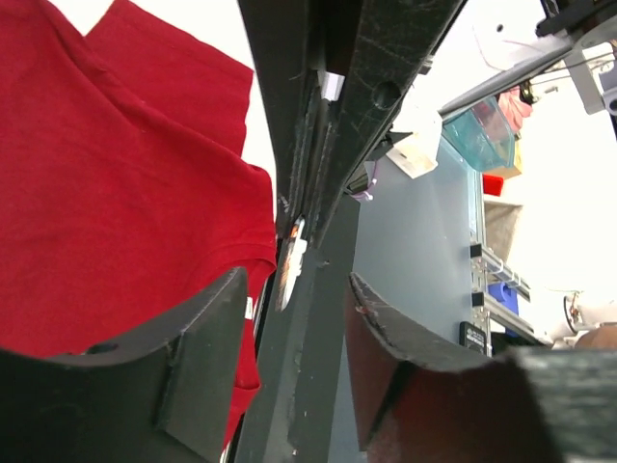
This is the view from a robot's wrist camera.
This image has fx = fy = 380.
**Give me the direct distance from the spot at <153, 449> to the spot at <48, 71>.
a) 75.7cm
b) 40.7cm
c) 140.6cm**
b

**How far away does the spot at <178, 62> sit from the point where this was shot?
a) 69.5cm
b) 30.5cm
c) 46.0cm
d) 20.2cm**
c

**The spot at <452, 224> and the spot at <101, 223>: which one is nearer to the camera?
a) the spot at <101, 223>
b) the spot at <452, 224>**
a

**From where this photo was taken, how far away is the spot at <261, 313>?
a) 94.9cm
b) 201.3cm
c) 44.7cm
d) 21.1cm**
c

